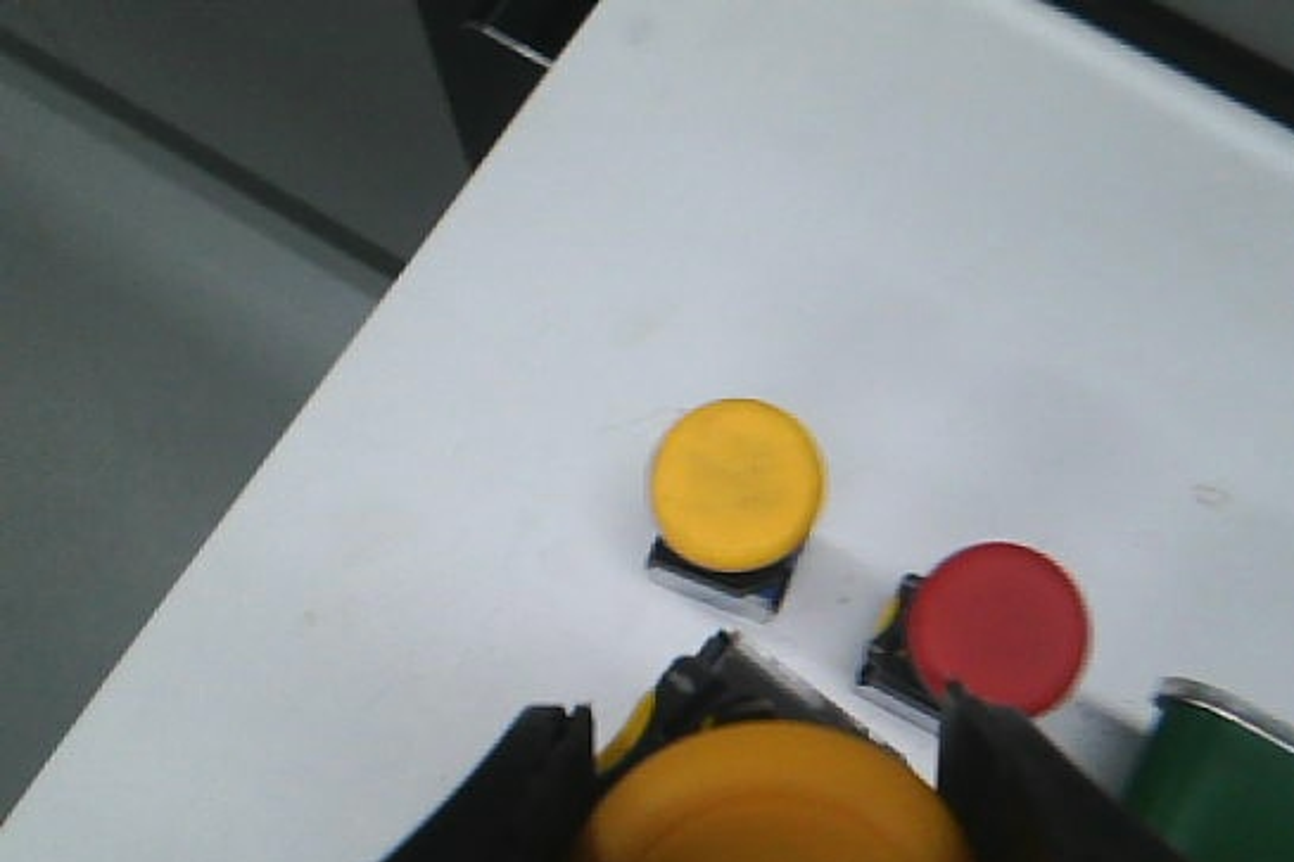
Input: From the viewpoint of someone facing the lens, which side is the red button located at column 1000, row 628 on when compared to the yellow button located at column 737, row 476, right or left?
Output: left
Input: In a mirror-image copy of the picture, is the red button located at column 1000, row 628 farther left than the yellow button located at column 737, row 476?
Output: yes
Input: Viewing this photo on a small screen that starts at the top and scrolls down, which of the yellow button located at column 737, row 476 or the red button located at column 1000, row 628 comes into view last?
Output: the red button
